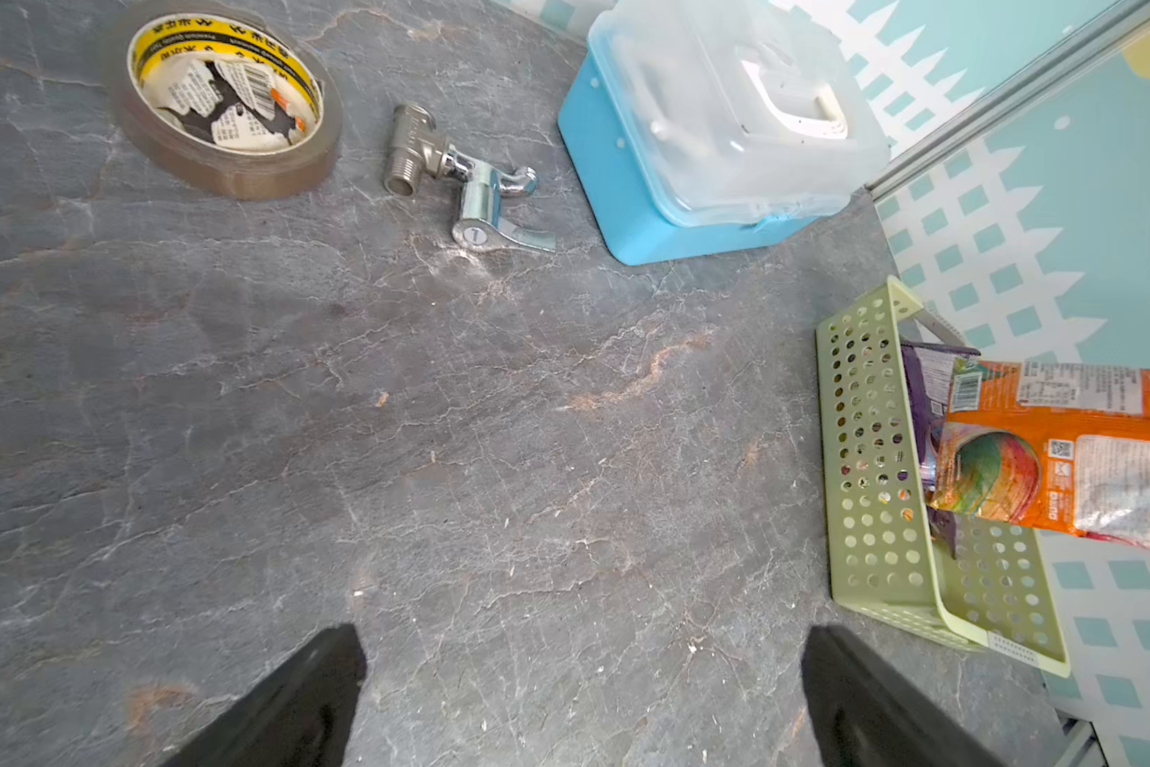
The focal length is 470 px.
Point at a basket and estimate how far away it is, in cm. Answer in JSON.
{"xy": [967, 602], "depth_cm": 46.4}
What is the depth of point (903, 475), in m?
0.370
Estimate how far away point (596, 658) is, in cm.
26.8
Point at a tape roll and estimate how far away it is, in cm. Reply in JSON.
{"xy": [167, 29], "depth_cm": 23.4}
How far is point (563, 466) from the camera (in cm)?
29.5
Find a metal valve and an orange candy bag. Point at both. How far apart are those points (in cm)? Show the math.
Metal valve: pixel (422, 150), depth ≈ 28.7 cm
Orange candy bag: pixel (1078, 448), depth ≈ 33.9 cm
Gap in the image plane ≈ 49.4 cm
Depth gap = 33.9 - 28.7 = 5.2 cm
Straight-line distance = √(gap in the image plane² + depth gap²) = √(49.4² + 5.2²) = 49.7 cm
